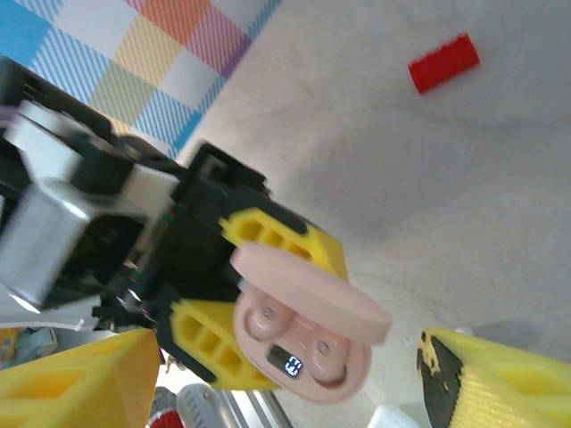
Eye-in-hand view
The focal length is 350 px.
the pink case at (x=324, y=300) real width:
57 millimeters
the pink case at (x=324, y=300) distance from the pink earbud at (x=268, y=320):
37 millimeters
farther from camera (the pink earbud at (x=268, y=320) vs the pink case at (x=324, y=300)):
the pink earbud
